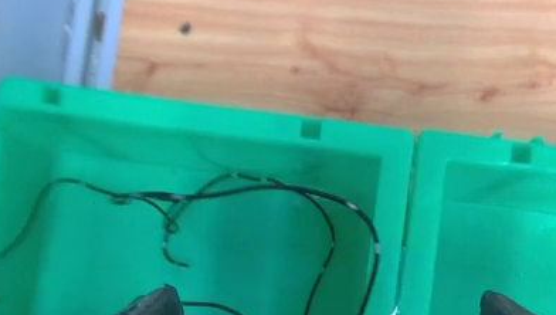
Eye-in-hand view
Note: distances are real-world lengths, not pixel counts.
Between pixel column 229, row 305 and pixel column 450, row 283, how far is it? 101 mm.
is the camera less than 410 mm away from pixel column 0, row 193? Yes.
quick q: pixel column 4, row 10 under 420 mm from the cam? Yes.
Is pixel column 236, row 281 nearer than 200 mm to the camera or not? No.
